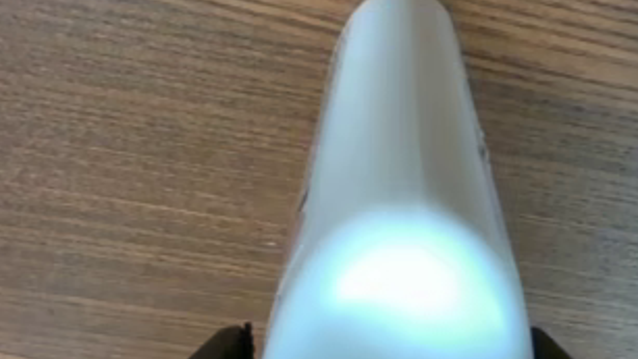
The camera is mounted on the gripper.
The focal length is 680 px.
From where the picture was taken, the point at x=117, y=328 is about 0.205m away.
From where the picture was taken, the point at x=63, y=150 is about 0.174m away.
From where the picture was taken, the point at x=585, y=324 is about 0.190m away.
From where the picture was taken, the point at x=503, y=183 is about 0.168m away.
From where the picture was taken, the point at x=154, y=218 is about 0.183m away.
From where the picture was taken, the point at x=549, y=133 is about 0.159m away.
